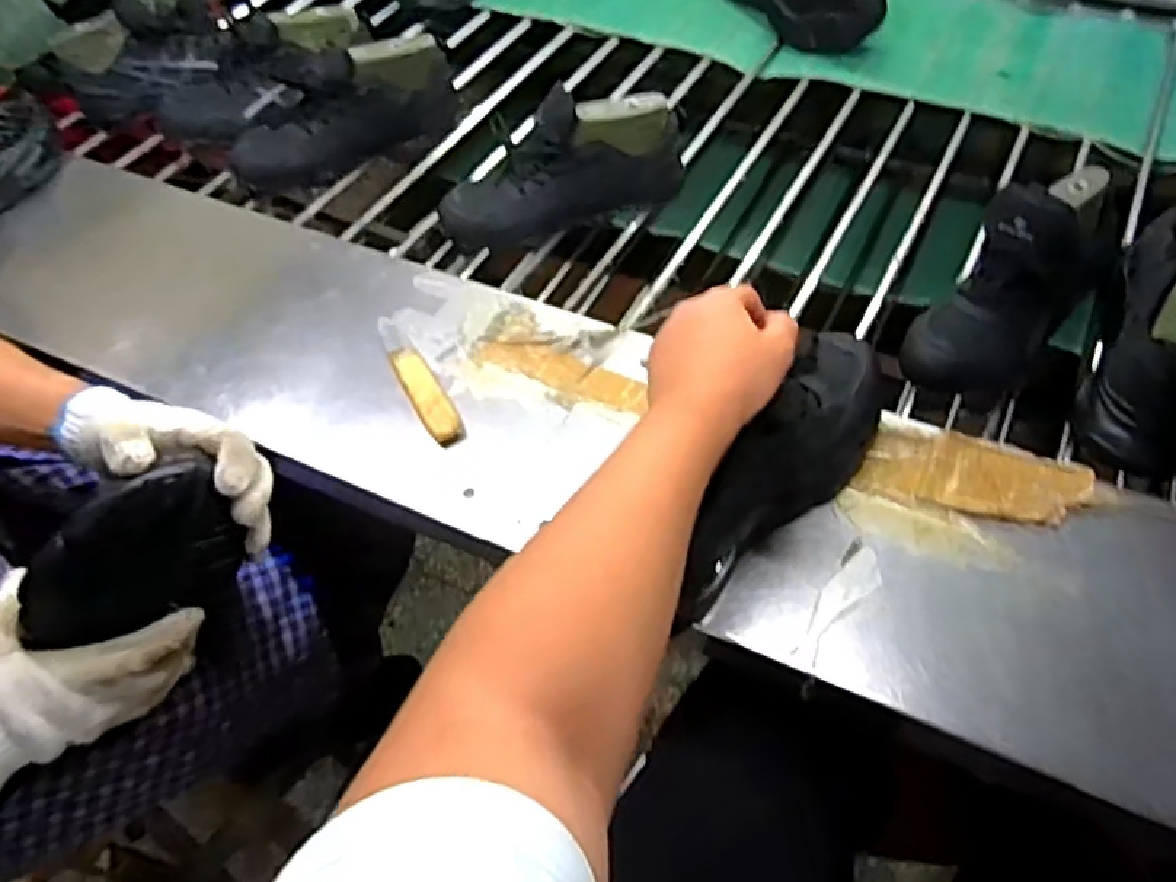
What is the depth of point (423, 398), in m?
0.732
